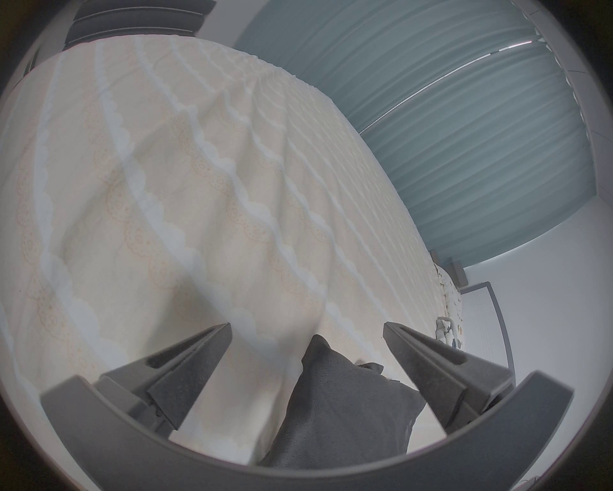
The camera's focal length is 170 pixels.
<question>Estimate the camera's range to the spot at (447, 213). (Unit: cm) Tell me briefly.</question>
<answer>Looks like 117.6 cm.</answer>
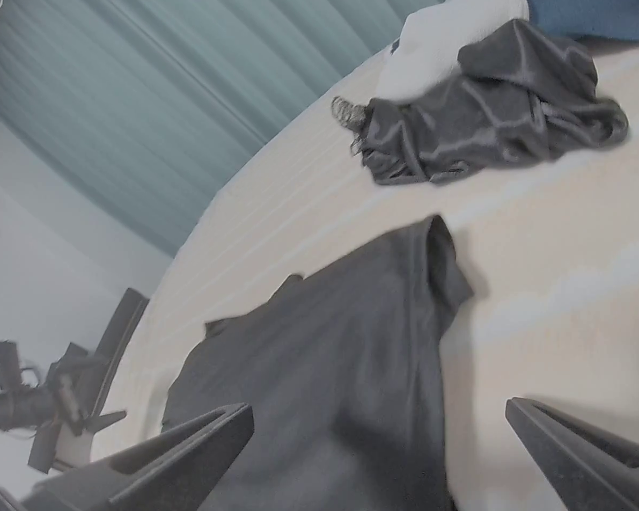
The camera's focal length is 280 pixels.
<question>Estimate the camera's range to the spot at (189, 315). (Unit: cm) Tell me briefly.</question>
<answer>Looks like 49.8 cm.</answer>
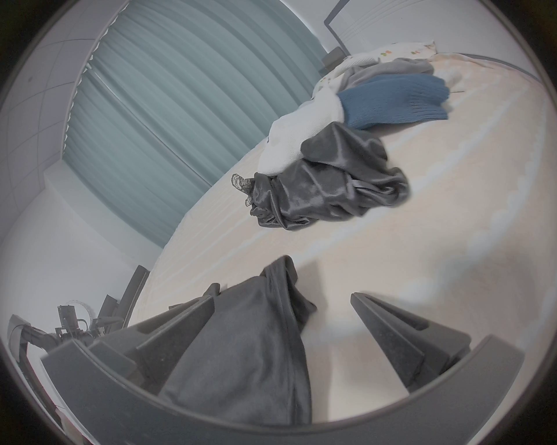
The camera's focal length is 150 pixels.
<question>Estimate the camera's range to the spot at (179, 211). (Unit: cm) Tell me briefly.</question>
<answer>Looks like 174.7 cm.</answer>
